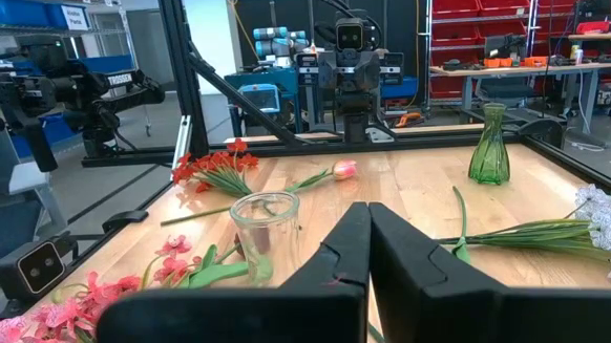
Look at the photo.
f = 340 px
<question>I need to point straight at the leaf at (220, 271). How much left/right, how much up/down, in inches? Reply in plain English.</question>
<answer>I'd say 5.5 in left and 7.7 in down.</answer>
<question>How far back from the lens is the leaf at (220, 271), in inches? Reply in plain English.</question>
<answer>That's 14.8 in.</answer>
